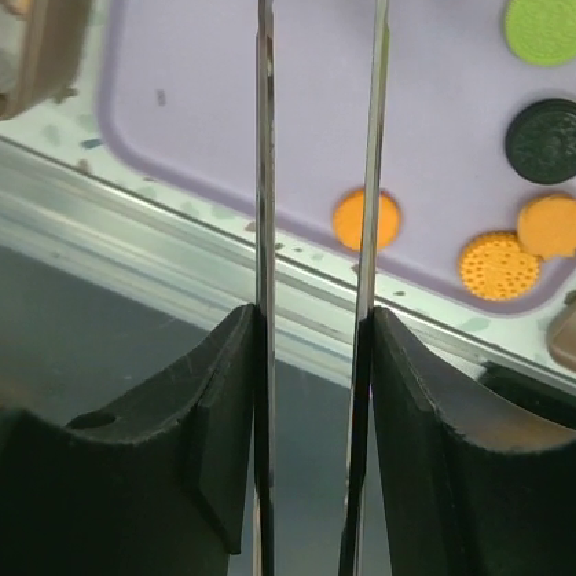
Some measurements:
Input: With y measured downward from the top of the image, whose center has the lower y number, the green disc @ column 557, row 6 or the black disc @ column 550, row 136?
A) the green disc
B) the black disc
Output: A) the green disc
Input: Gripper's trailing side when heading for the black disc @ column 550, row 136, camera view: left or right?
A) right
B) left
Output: B) left
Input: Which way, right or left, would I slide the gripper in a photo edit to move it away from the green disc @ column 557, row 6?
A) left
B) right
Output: A) left
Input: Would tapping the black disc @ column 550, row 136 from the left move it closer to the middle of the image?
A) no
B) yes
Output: A) no
